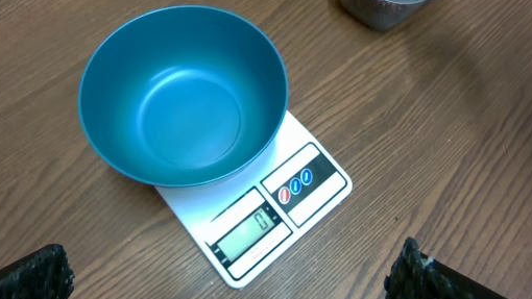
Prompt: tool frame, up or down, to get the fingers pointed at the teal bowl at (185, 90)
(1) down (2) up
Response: (1)

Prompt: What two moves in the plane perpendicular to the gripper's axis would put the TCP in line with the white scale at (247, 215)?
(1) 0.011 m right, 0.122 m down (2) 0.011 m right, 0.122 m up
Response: (1)

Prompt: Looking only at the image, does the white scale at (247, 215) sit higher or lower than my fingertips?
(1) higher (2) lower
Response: (1)

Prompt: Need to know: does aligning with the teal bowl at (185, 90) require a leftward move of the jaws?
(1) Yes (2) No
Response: (1)

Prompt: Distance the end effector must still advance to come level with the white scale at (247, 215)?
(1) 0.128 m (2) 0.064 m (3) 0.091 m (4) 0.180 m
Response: (4)

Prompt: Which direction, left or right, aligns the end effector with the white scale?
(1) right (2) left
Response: (1)

